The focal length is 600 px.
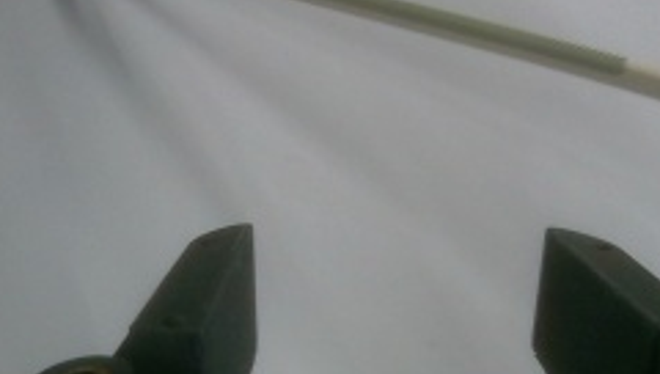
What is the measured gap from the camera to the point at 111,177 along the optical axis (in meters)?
0.268

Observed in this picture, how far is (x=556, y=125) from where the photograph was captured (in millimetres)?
306

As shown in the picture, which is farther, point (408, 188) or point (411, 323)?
point (408, 188)

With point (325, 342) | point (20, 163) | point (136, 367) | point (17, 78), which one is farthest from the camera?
point (17, 78)

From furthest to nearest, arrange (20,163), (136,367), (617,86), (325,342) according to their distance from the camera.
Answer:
(617,86)
(20,163)
(325,342)
(136,367)

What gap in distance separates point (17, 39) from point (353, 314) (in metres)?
0.214

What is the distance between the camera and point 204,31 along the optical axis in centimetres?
31.5

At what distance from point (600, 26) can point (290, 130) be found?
19.4 cm

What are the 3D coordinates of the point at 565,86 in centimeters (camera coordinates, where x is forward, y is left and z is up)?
(31.9, -12.5, 5.3)

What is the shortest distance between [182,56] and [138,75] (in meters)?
0.024

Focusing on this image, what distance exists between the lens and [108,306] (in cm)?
23.9

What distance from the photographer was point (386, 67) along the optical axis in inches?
12.37

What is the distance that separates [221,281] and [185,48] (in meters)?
0.248

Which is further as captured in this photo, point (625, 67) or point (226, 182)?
point (625, 67)

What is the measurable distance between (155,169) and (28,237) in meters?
0.060

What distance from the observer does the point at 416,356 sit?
23.9 cm

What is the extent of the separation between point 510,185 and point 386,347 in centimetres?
10.2

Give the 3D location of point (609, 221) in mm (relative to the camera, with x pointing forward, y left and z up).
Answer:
(280, -132, -16)

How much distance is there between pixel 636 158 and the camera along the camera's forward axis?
300 mm

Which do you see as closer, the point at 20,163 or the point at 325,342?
the point at 325,342

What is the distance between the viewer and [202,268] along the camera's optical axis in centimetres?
8.7

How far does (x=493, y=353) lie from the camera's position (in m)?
0.242

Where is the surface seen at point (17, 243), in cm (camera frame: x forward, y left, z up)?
(25.0, 13.0, -2.4)
